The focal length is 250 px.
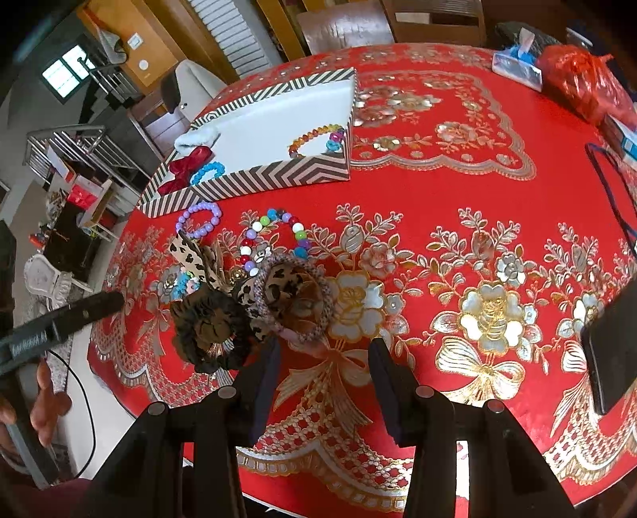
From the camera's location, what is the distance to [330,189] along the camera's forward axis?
218 millimetres

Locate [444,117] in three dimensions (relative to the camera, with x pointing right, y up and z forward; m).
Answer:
(0.147, 0.197, 0.216)

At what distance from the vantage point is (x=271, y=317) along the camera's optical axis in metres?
0.160

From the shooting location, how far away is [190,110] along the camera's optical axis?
28.41 inches

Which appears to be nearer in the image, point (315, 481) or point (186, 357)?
point (315, 481)

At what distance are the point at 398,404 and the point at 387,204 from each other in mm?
163

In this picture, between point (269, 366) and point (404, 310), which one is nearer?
point (269, 366)

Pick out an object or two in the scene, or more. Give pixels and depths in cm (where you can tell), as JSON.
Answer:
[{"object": "multicoloured bead bracelet", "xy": [275, 235]}, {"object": "leopard scrunchie", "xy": [291, 295], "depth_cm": 18.0}, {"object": "purple bracelet", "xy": [199, 219]}, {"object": "red tablecloth", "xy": [438, 191], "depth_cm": 18.2}, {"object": "dark scrunchie", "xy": [211, 323], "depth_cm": 17.7}]

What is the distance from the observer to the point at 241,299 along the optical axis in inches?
6.70

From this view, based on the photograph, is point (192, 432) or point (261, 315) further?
point (261, 315)

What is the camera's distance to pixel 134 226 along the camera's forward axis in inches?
13.66

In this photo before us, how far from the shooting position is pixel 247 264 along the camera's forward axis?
20.8 centimetres

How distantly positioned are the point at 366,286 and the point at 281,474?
0.506ft

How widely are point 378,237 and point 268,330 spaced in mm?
108

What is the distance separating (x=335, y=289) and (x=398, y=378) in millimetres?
101

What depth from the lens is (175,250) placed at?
0.193 meters

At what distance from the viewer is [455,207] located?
0.173 metres

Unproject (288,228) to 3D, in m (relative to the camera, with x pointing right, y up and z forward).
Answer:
(-0.029, 0.049, 0.216)
